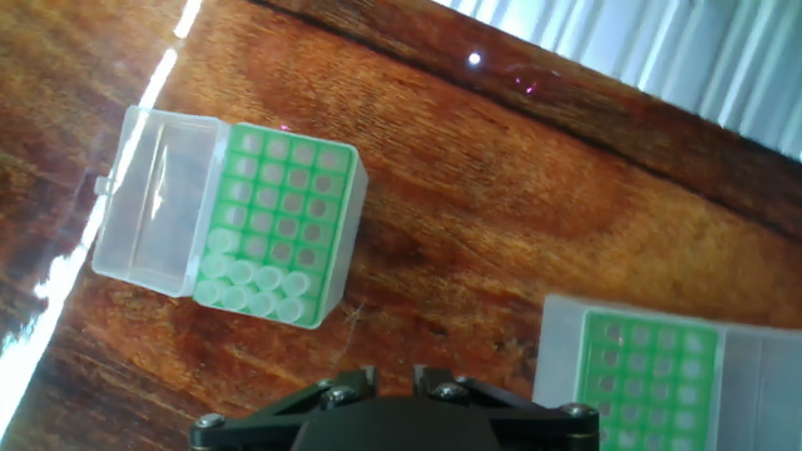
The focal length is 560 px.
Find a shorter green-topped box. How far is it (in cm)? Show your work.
Position in the image: (234, 198)
Opposite edges: (205, 305), (244, 124)
Size in pixels = sqrt((244 - 205)^2 + (305 - 124)^2) = 185 px
Actual size: about 12.2 cm
Depth = focal length * actual size / size in pixels = 560 * 12.2 / 185 = 36.9 cm
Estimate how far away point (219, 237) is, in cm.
37.2
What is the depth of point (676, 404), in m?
0.374
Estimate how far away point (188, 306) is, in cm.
51.1
